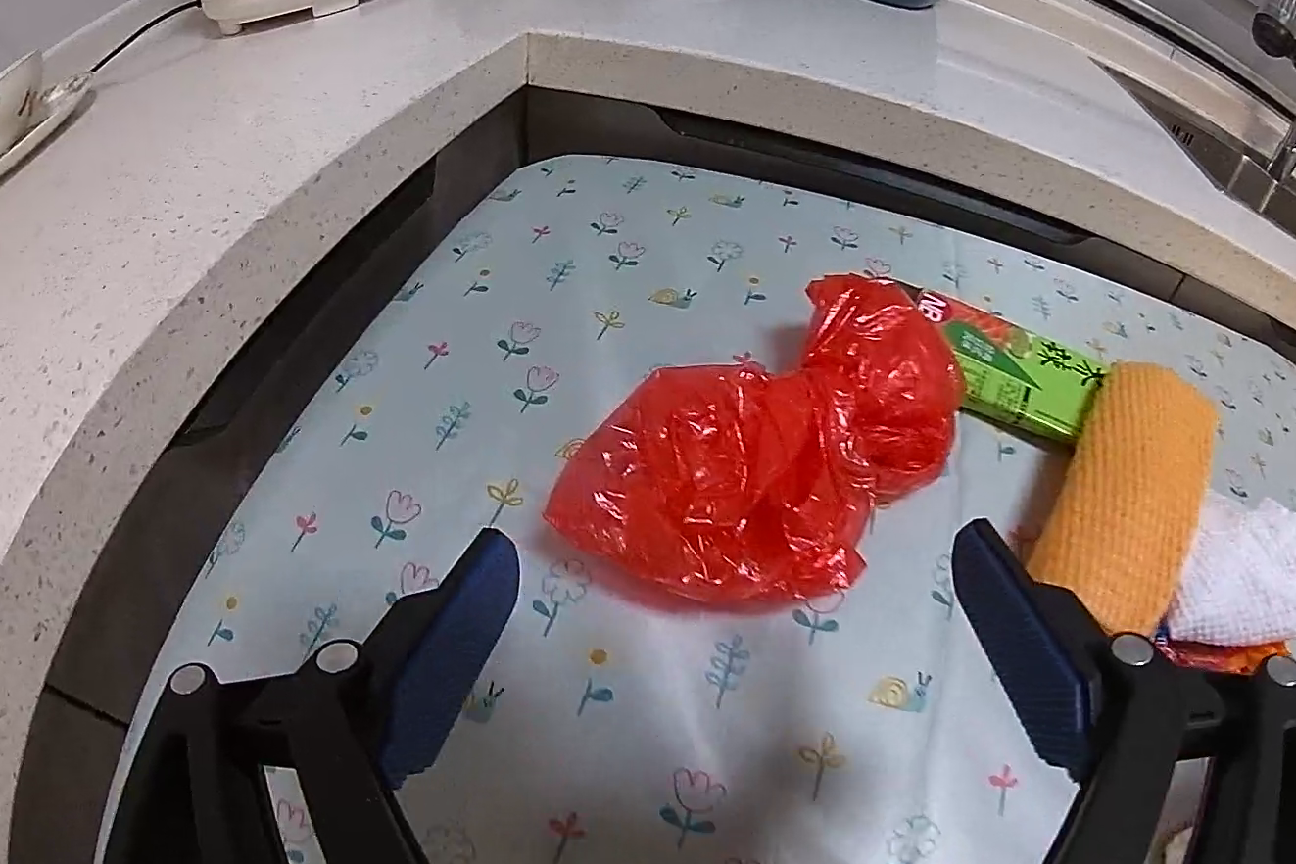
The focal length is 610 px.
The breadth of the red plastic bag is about 8 cm.
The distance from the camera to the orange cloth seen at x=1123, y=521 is 18 cm.
